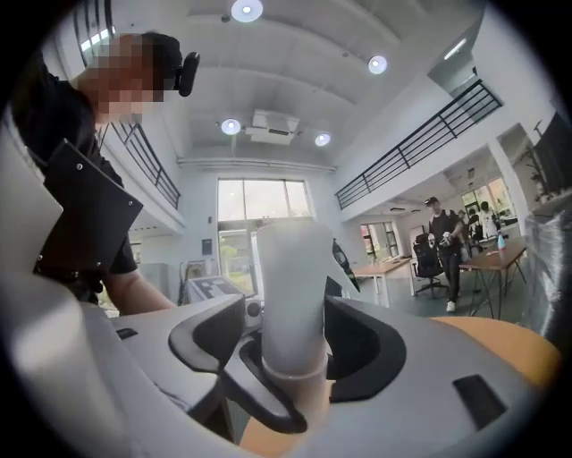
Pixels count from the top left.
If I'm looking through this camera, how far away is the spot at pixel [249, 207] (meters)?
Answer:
6.01 m
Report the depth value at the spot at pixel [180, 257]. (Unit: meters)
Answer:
4.25 m
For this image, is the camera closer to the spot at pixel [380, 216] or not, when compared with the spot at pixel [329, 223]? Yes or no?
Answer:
No
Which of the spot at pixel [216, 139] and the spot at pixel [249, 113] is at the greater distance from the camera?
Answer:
The spot at pixel [216, 139]
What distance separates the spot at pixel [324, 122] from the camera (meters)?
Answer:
5.32 m
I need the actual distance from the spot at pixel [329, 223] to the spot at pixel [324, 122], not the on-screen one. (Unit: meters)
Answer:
5.01 m
